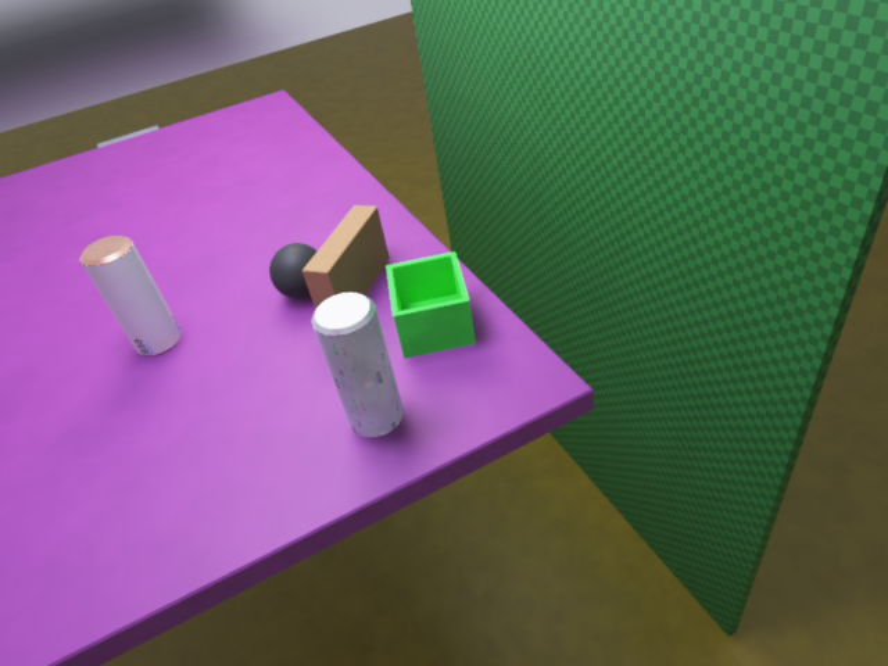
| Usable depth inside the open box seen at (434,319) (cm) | 5.3 |
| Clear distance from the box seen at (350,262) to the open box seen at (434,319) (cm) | 4.7 |
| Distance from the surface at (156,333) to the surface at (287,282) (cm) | 15.5 |
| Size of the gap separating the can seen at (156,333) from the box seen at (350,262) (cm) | 16.7 |
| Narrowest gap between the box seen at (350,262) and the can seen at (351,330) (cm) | 12.4 |
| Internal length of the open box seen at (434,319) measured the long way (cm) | 7.8 |
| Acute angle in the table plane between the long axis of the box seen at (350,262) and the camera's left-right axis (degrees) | 71 |
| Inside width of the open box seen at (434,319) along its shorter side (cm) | 6.6 |
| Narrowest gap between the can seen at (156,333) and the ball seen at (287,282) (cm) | 11.8 |
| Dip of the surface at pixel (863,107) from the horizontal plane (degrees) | 90 |
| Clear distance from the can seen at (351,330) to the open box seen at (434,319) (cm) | 5.6 |
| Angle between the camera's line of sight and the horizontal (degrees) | 40 |
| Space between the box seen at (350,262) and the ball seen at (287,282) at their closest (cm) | 1.4 |
